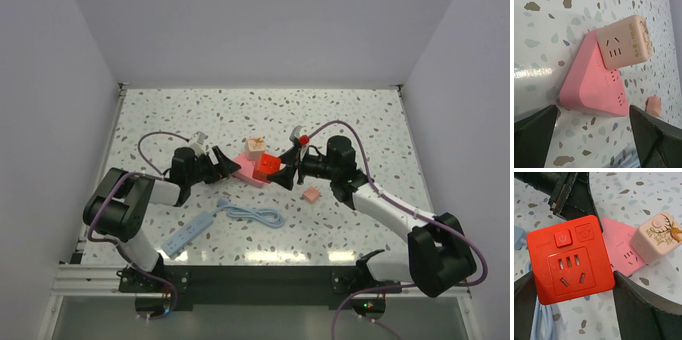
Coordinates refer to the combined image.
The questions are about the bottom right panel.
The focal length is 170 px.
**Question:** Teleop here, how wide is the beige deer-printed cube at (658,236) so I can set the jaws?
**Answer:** 7.5 cm

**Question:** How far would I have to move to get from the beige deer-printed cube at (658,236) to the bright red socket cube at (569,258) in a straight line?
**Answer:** 17.1 cm

